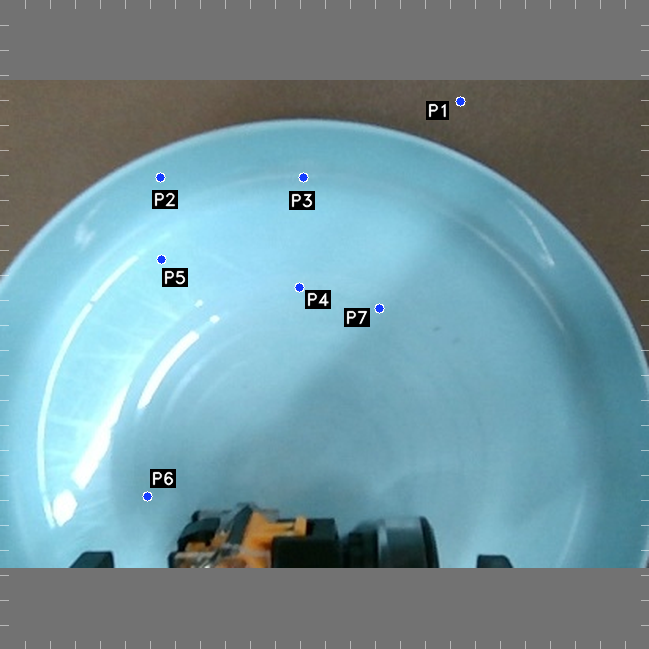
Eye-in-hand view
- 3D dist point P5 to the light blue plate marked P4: 0.037 m
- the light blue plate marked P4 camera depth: 0.167 m
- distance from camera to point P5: 0.163 m
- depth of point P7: 0.168 m
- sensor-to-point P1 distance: 0.169 m
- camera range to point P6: 0.170 m
